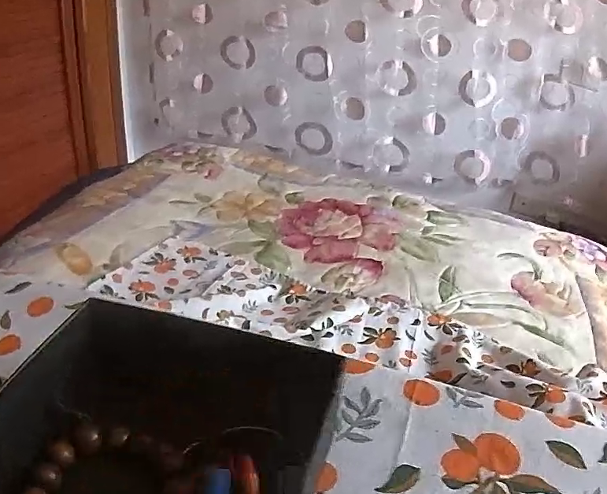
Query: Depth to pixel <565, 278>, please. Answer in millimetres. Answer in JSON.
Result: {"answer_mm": 961}
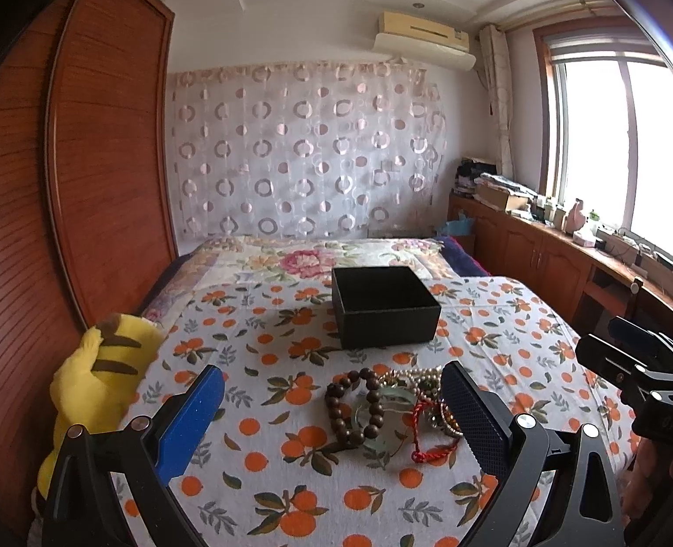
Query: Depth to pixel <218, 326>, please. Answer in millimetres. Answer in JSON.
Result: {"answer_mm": 370}
